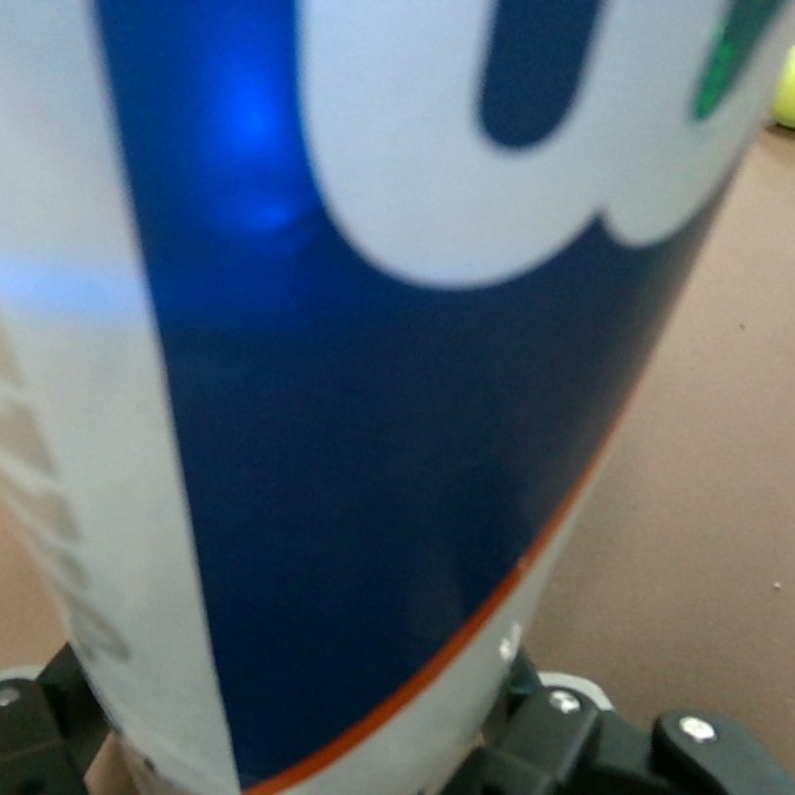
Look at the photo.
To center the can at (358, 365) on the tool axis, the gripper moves 1cm to the right and 7cm up.
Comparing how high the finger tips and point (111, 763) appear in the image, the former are higher.
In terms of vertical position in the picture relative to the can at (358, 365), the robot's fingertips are further down.
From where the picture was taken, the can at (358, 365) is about 7cm away.
